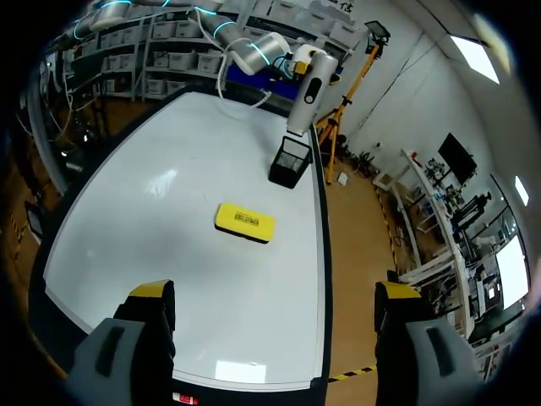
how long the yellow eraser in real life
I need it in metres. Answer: 0.110
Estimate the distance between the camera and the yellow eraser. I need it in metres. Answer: 0.327
